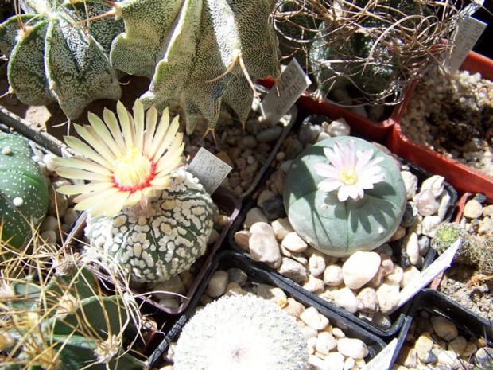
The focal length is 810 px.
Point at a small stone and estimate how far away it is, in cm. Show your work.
Position in the image: (264, 245)
Endpoints: (255, 223), (274, 267)
Size in pixels = √((274 − 255)² + (267 − 223)²) = 48 px
Actual size ≈ 1.9 cm
Distance from the camera = focal length × actual size / size in pixels = 810 × 1.9 / 48 = 32.1 cm
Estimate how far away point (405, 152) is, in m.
0.358
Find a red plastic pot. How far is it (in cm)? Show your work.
Position in the image: (346, 114)
Endpoints: (258, 82), (390, 131)
Size in pixels = √((390 − 258)² + (131 − 82)²) = 141 px
Actual size ≈ 6.3 cm
Distance from the camera = focal length × actual size / size in pixels = 810 × 6.3 / 141 = 36.2 cm
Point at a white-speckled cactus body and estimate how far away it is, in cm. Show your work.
Position in the image: (157, 231)
Endpoints: (90, 255), (212, 204)
Size in pixels = √((212 − 90)² + (255 − 204)²) = 132 px
Actual size ≈ 4.9 cm
Distance from the camera = focal length × actual size / size in pixels = 810 × 4.9 / 132 = 30.1 cm
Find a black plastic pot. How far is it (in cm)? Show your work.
Position in the image: (395, 247)
Endpoints: (230, 243), (427, 266)
Size in pixels = √((427 − 230)² + (266 − 243)²) = 198 px
Actual size ≈ 7.9 cm
Distance from the camera = focal length × actual size / size in pixels = 810 × 7.9 / 198 = 32.3 cm
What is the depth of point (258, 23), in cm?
28.9
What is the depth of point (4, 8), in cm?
37.2
